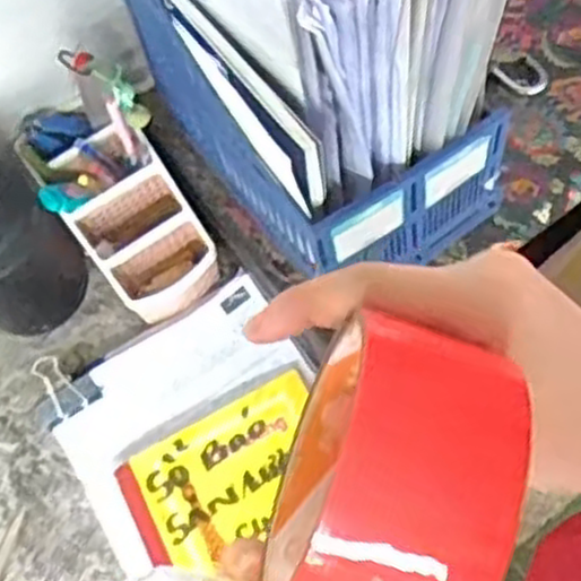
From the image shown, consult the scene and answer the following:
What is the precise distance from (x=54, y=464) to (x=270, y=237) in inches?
10.36

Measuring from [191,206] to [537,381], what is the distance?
0.549m

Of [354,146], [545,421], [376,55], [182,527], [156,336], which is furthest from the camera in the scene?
[156,336]

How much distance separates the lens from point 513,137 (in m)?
0.757

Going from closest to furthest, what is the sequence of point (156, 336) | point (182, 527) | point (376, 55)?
1. point (376, 55)
2. point (182, 527)
3. point (156, 336)

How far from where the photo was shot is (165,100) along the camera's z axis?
2.557 feet

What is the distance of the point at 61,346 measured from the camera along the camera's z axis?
0.828 m

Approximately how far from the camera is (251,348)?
0.787 metres

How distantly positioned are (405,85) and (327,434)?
32.8cm

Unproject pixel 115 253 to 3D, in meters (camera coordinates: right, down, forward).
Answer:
(-0.150, -0.032, 0.779)

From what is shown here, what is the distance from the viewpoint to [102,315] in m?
0.834

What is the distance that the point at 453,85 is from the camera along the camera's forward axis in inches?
22.89

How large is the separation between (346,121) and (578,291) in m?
0.938

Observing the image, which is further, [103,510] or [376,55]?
[103,510]

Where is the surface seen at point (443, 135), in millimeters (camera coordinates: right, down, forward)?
(107, -109, 613)

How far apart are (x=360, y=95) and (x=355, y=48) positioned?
4.3 cm

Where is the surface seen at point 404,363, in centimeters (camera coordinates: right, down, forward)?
(3.2, 2.0, 24.7)

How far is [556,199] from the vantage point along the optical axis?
2.406ft

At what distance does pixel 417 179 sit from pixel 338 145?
65 millimetres

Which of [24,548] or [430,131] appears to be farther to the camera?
[24,548]

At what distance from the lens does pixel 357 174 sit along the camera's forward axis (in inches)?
24.21

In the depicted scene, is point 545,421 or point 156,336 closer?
point 545,421

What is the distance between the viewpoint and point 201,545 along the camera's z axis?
28.41 inches
